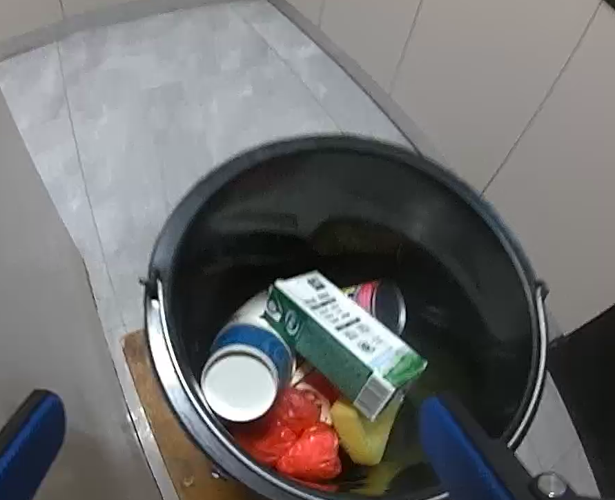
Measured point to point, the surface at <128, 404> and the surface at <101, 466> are fifteen inches apart.
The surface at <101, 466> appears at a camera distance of sixteen inches.
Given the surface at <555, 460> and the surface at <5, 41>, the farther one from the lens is the surface at <5, 41>.
